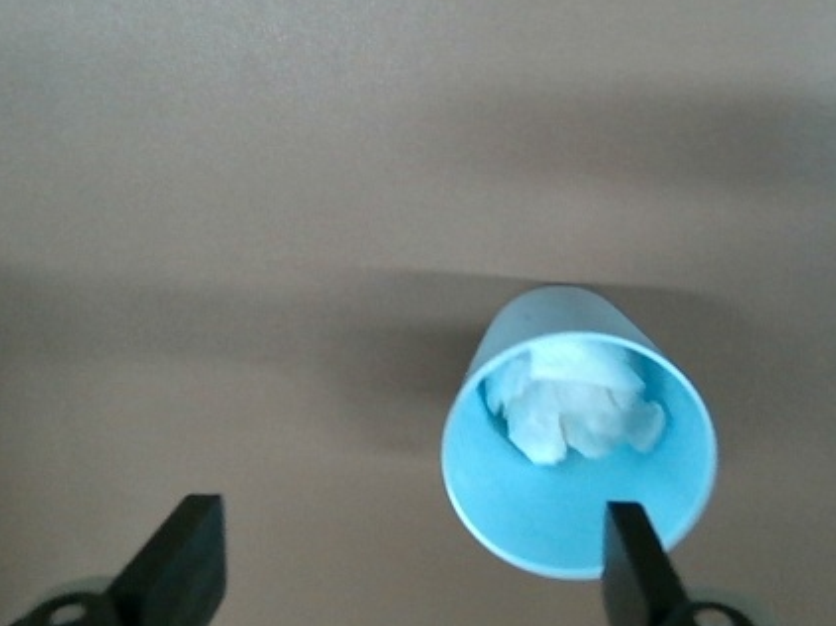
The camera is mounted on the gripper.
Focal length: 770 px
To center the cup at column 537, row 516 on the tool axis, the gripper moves 0.03 meters to the right and 0.03 meters down.
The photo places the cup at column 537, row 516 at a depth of 0.25 meters.
